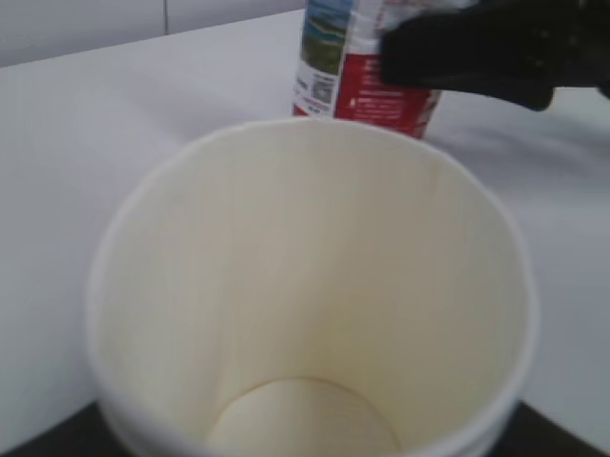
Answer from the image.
Estimate depth: the surface at [375, 421].
147 mm
Estimate depth: the surface at [254, 109].
331 mm
Estimate depth: the surface at [552, 263].
229 mm
Estimate depth: the surface at [193, 30].
455 mm
